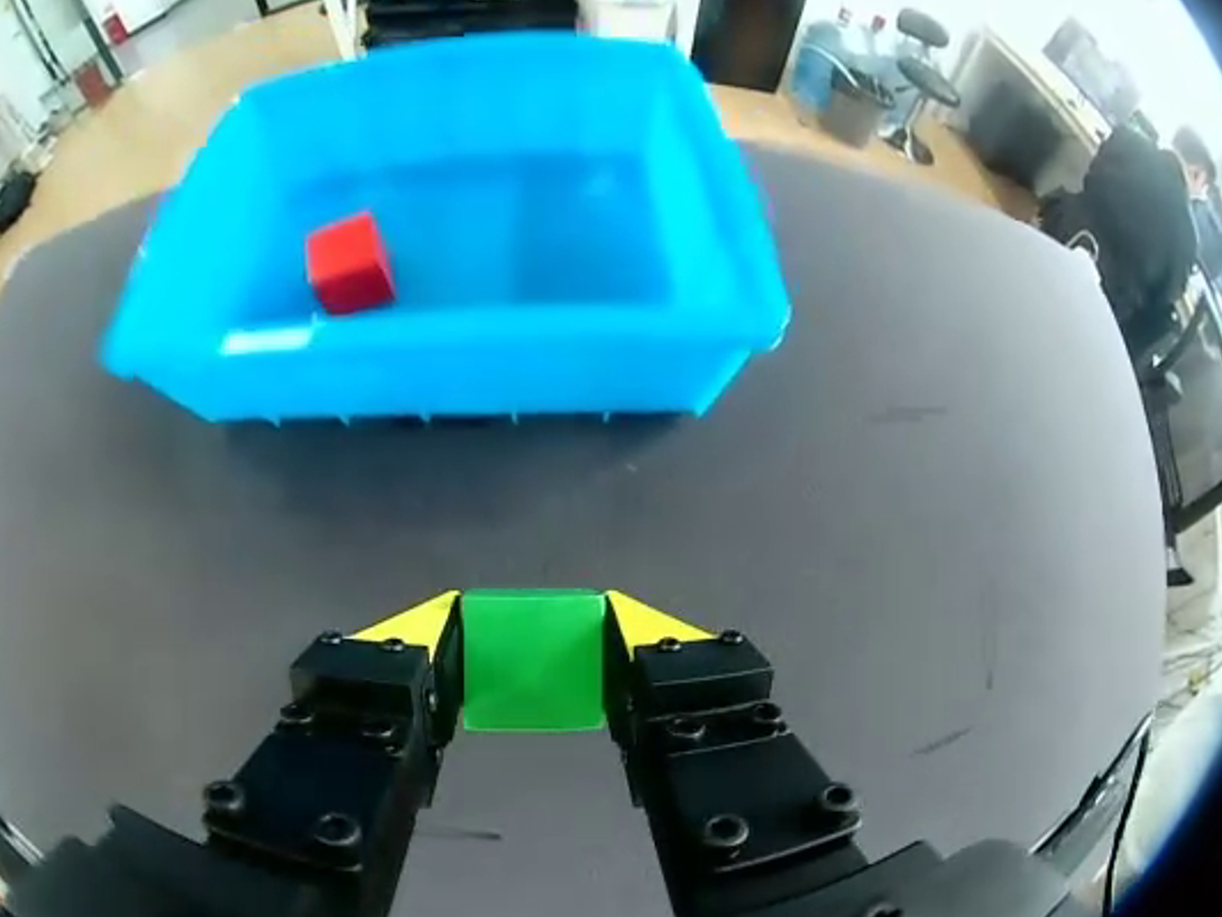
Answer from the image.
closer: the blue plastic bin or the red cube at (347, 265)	The red cube
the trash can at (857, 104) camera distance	117.1 cm
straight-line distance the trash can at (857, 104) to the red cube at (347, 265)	187.1 cm
